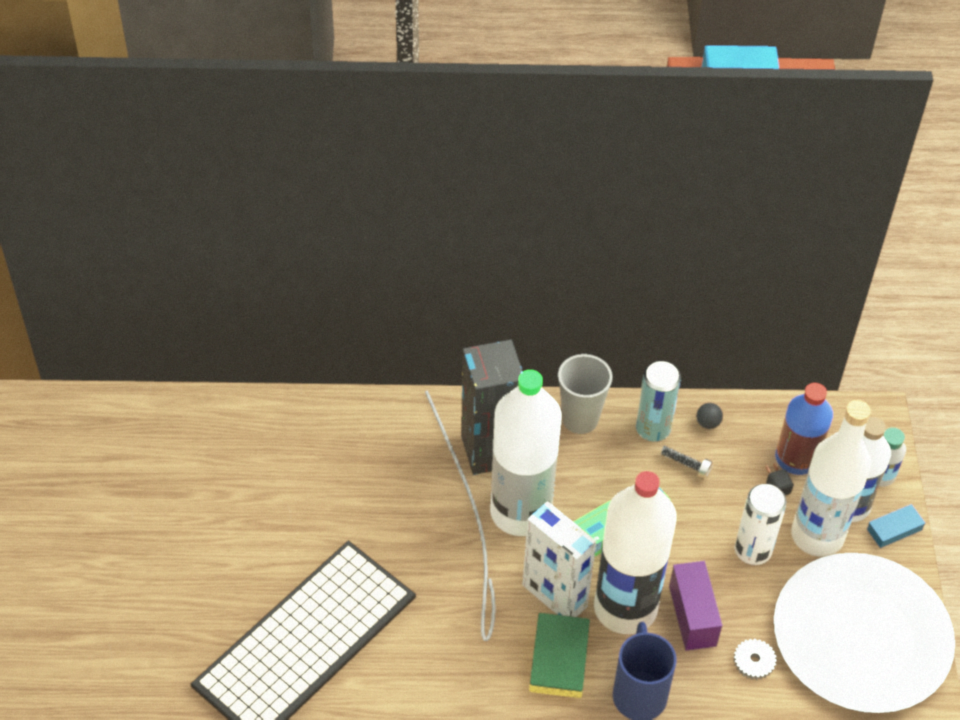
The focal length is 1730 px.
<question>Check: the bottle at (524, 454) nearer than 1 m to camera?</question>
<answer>No.</answer>
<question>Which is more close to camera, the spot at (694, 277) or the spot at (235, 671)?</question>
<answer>The spot at (235, 671).</answer>
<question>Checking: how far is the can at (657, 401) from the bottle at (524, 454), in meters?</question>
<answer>0.28 m.</answer>
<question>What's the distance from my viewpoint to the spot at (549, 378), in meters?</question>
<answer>3.12 m.</answer>
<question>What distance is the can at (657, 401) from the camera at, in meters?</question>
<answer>2.49 m.</answer>
